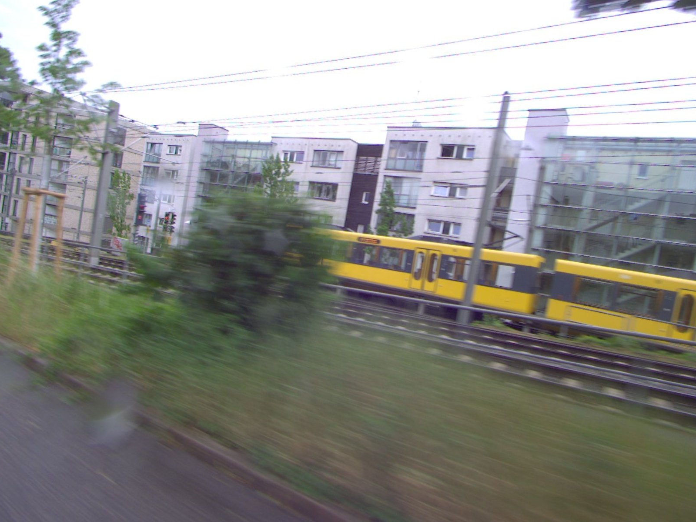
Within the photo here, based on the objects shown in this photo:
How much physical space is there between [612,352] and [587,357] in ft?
9.31

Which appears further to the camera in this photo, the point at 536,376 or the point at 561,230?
the point at 561,230

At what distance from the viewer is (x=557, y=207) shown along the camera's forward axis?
86.3 feet

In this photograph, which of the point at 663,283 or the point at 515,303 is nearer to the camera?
the point at 663,283

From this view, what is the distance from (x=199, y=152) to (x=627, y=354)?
44367 mm

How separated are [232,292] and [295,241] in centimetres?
88

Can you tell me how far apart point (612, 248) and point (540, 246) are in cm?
513

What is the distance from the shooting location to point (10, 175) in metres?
56.4

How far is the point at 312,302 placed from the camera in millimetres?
4308

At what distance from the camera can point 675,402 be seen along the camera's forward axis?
6741 millimetres

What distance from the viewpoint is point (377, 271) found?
23298 millimetres

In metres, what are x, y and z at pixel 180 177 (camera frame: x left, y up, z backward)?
(18.65, 8.92, -49.10)

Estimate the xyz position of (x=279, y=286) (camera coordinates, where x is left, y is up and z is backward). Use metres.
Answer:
(0.78, -0.28, -4.93)

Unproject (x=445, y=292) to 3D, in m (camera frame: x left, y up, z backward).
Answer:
(-4.82, -1.50, -21.04)

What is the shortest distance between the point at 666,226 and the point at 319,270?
29.6 metres

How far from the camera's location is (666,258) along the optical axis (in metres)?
25.8

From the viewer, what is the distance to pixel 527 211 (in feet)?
89.9

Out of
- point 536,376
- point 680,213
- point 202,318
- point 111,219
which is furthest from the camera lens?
point 111,219

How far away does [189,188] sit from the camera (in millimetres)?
48862

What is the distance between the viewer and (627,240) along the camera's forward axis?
84.2 ft

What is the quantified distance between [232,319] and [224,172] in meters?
44.1

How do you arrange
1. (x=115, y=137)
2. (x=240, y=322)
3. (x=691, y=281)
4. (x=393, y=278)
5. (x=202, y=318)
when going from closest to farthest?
(x=202, y=318), (x=240, y=322), (x=691, y=281), (x=115, y=137), (x=393, y=278)

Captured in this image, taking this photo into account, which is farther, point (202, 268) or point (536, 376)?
point (536, 376)
